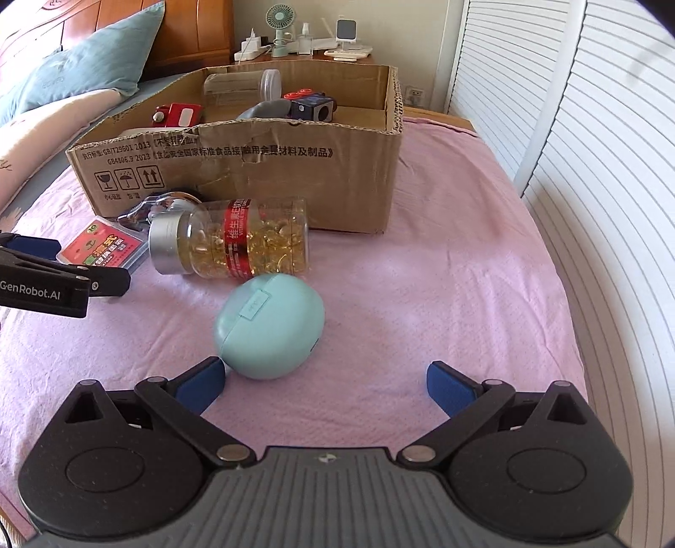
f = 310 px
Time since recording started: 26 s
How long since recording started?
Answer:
26 seconds
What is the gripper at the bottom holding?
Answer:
Its jaws are open and it isn't holding anything.
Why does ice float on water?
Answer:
Ice floats because it is less dense than liquid water.
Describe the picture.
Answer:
An open black gripper faces a bed with pink fabric, where a cardboard box, a clear jar and a few other small items sit, with another gripper's tip at the left.
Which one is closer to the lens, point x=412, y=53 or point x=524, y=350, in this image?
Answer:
Point x=524, y=350.
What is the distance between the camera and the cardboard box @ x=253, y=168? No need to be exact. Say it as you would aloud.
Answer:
One hundred seventy-two millimetres.
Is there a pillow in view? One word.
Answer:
Yes
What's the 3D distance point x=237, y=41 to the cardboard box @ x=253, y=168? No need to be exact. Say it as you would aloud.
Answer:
One thousand one hundred seventy-five millimetres.
